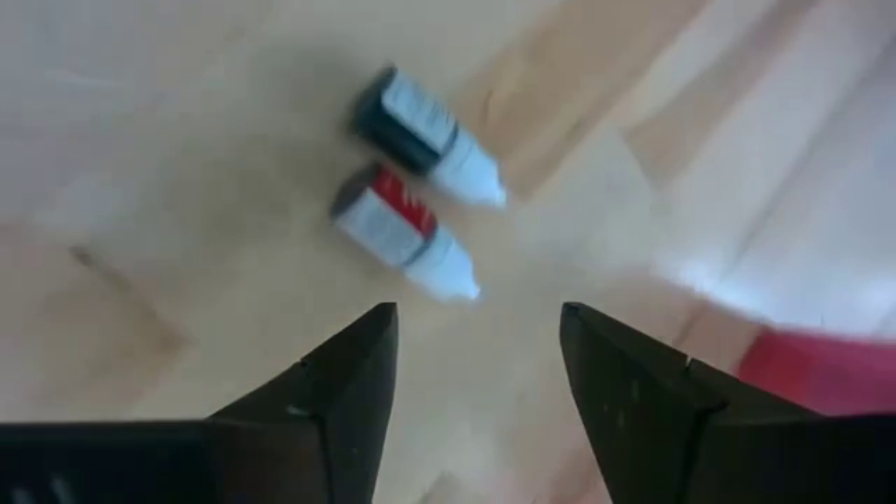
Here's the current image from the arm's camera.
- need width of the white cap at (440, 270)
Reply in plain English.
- The white cap at (440, 270) measures 16 millimetres across.
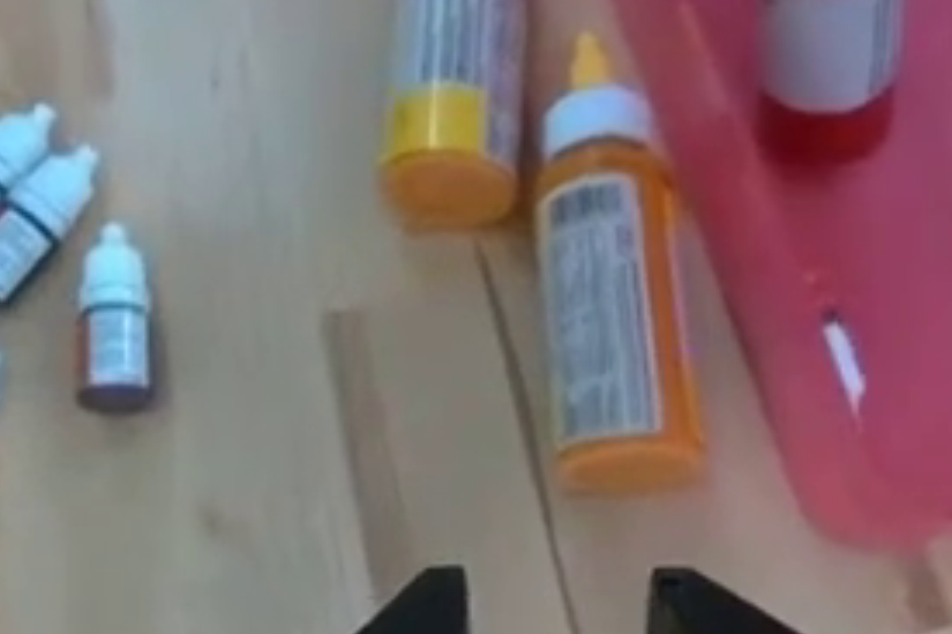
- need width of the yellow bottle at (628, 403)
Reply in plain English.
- The yellow bottle at (628, 403) measures 30 millimetres across.
